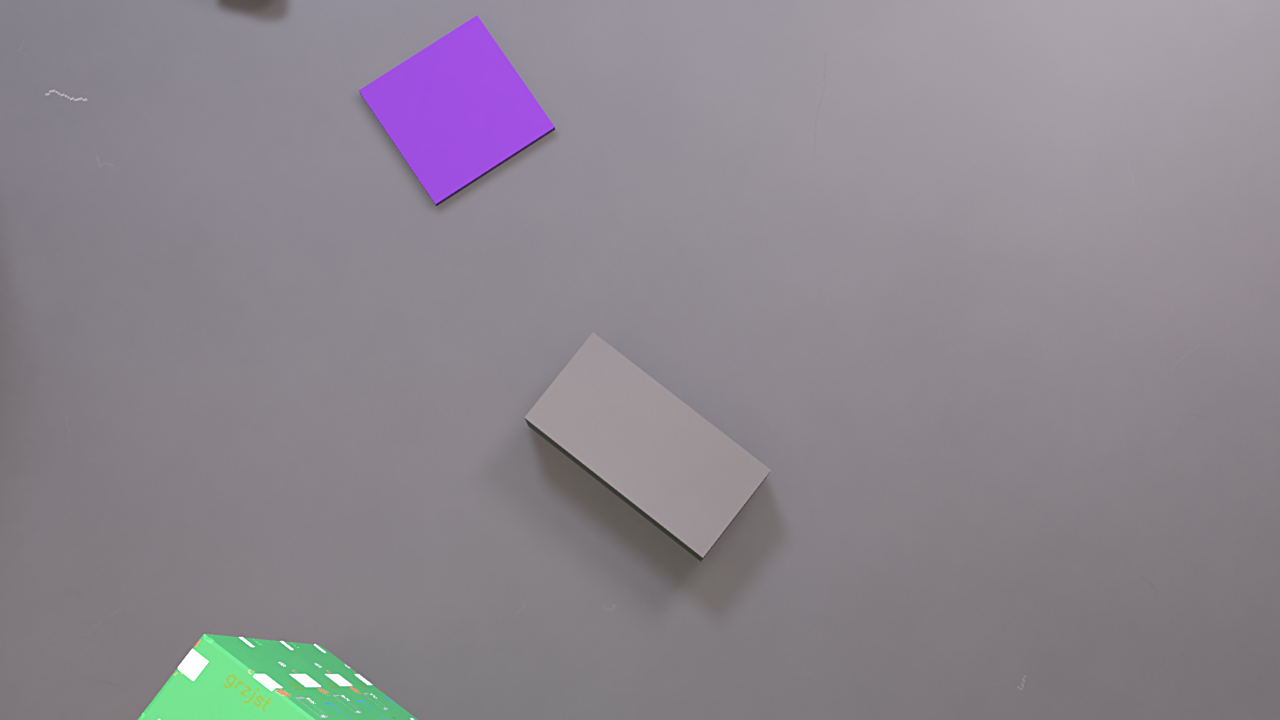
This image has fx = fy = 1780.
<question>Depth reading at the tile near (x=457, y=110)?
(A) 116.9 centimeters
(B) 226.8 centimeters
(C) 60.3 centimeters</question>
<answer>C</answer>
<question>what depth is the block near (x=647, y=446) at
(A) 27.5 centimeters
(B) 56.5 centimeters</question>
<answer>B</answer>
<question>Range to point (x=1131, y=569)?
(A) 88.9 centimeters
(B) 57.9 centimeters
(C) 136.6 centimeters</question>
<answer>B</answer>
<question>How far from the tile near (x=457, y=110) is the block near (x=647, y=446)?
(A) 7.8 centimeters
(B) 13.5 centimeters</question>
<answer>B</answer>
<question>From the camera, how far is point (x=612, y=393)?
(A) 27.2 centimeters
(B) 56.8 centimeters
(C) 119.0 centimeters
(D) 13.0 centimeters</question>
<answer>B</answer>
